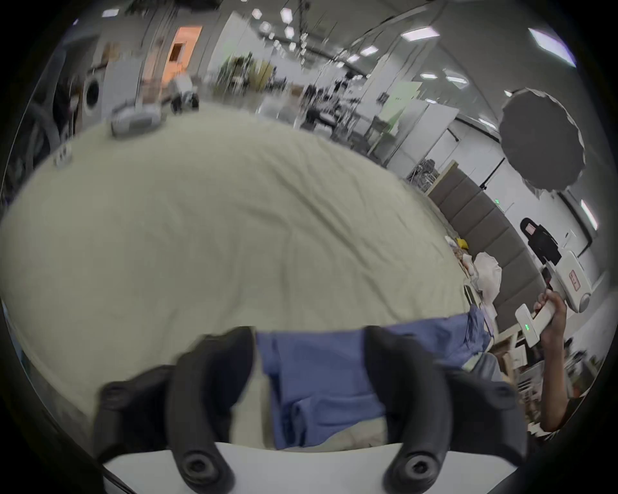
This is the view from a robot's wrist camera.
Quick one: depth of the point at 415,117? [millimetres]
2540
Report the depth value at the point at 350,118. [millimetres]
3407
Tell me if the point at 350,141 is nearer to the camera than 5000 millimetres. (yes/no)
yes
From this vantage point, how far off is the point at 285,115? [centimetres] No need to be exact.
322
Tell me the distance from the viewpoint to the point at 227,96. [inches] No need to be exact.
120
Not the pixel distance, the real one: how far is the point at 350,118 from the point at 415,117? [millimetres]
1464
